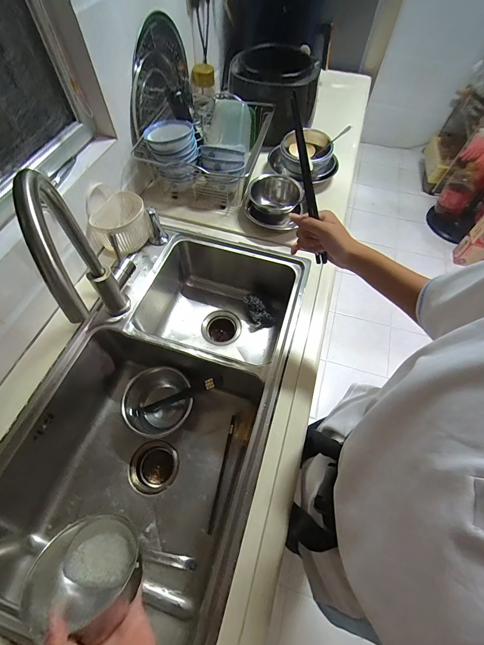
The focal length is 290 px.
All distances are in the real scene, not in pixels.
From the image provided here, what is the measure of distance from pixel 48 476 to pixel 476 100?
2.954 metres

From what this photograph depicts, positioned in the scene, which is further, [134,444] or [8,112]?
[134,444]

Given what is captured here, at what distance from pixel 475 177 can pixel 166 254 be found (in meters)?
2.203

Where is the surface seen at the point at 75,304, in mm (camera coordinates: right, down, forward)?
(-182, -19, 314)

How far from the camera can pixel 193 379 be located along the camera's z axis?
69.0 cm

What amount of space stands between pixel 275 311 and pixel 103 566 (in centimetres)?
62.5

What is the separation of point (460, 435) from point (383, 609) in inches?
5.69

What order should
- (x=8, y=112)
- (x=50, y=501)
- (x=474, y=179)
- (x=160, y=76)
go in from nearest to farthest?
1. (x=8, y=112)
2. (x=50, y=501)
3. (x=160, y=76)
4. (x=474, y=179)

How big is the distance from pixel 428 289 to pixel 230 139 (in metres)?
0.757

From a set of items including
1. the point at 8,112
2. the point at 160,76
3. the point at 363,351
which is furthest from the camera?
the point at 363,351

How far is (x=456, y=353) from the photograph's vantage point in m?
0.226

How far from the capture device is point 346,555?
0.884 feet

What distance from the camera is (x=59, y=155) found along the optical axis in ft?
1.926

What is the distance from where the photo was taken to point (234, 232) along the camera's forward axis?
29.91 inches

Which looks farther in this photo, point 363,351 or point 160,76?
point 363,351

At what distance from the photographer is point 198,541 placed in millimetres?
586

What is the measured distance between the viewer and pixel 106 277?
0.559 meters

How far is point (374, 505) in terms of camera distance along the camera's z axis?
248mm

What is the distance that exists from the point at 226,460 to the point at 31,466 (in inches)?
17.32

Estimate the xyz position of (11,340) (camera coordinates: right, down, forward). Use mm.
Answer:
(-435, 34, 542)

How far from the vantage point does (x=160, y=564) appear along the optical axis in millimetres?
560

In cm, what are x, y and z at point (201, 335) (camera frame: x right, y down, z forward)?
(-11.2, 3.6, 80.3)
